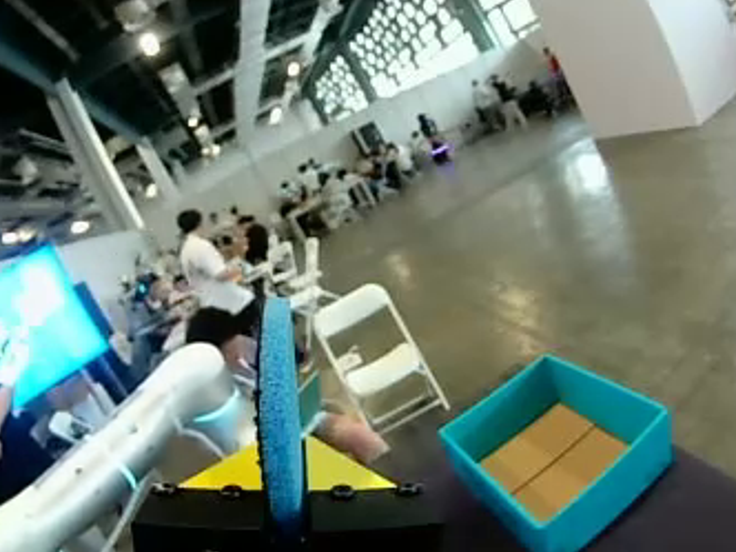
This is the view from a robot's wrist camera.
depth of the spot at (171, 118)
Close to 7.582 metres.
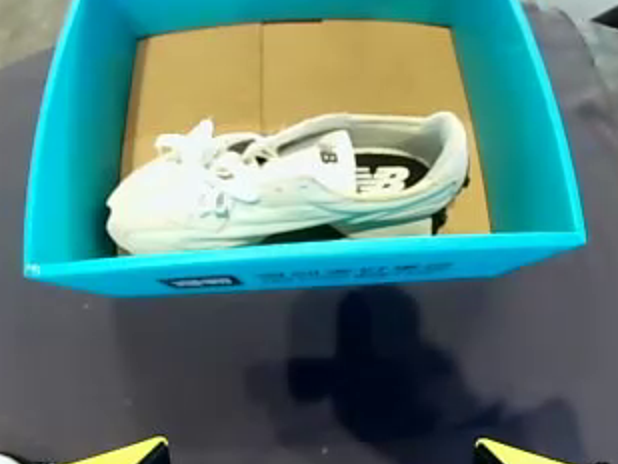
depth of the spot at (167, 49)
Close to 0.422 metres.
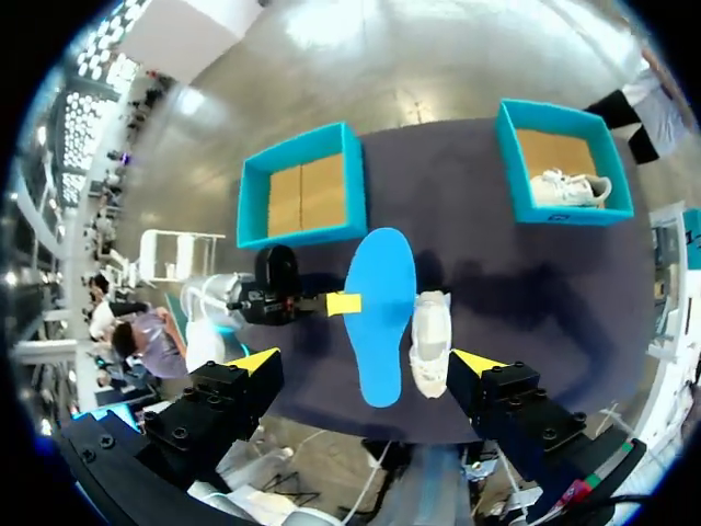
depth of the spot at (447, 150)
Close to 0.565 metres.
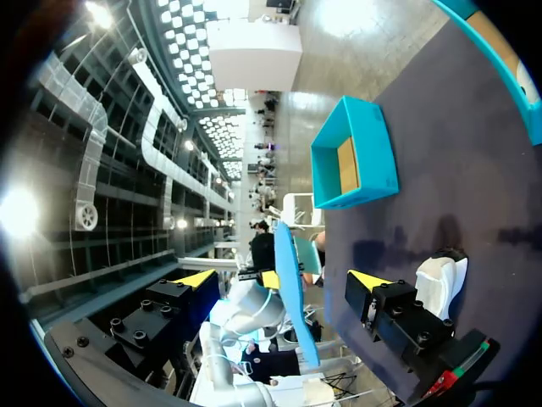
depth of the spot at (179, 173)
Close to 6.167 metres.
